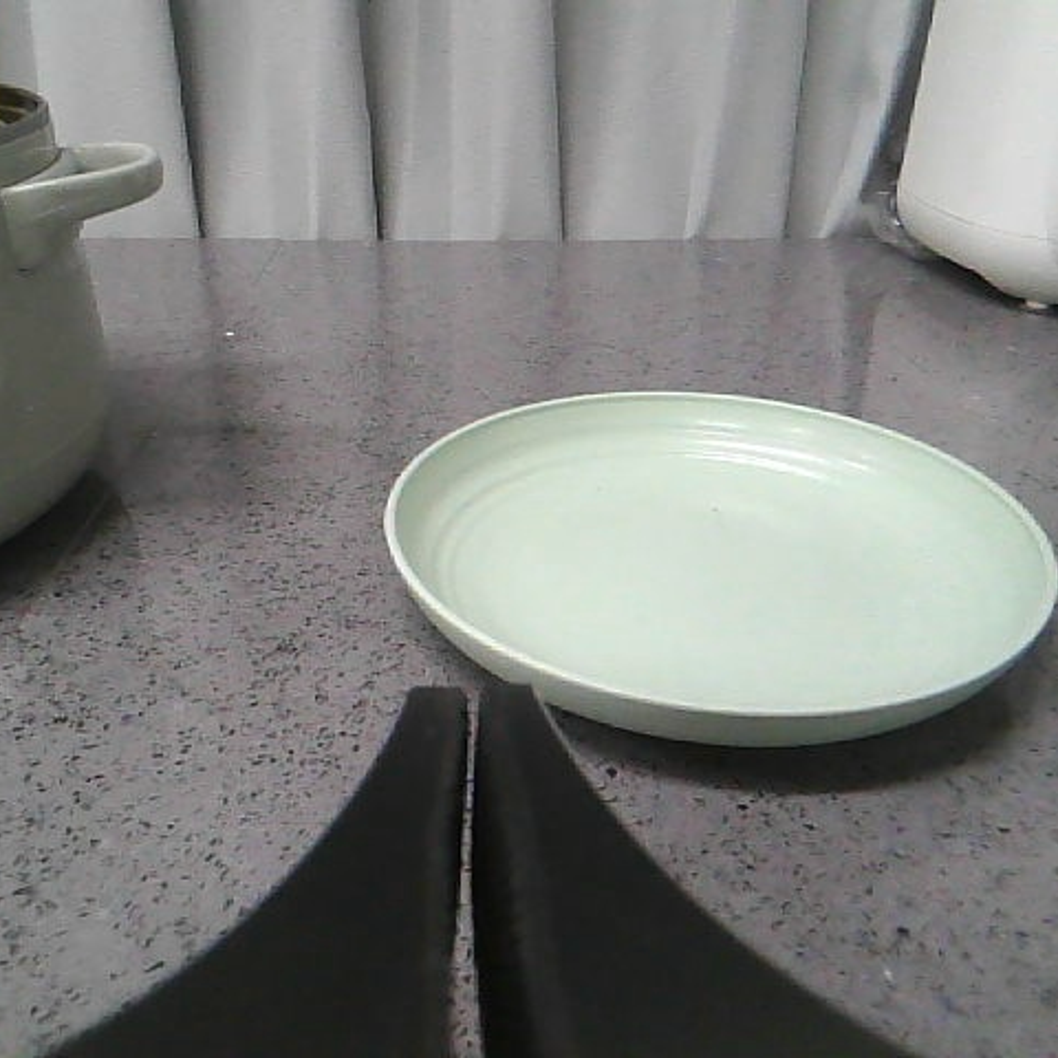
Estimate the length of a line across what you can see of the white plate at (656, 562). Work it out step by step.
Actual size: about 18.4 cm
Opposite edges: (387, 534), (1051, 604)
Apparent size = sqrt((1051 - 387)^2 + (604 - 534)^2) = 668 px
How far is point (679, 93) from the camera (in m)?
0.728
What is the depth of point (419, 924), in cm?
7.3
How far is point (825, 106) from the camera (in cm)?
72.6
